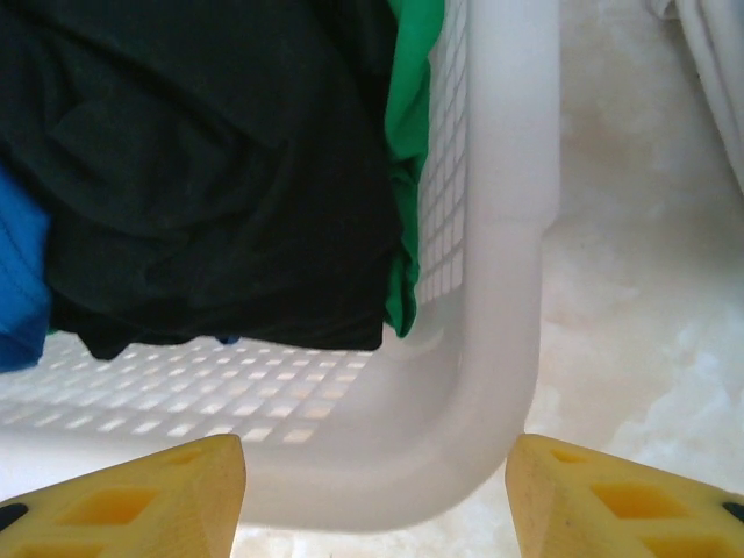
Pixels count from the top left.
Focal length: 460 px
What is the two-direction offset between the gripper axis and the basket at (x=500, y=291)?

The gripper should go 25 millimetres to the right and 31 millimetres up.

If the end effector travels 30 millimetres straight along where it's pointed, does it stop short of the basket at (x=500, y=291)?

No.

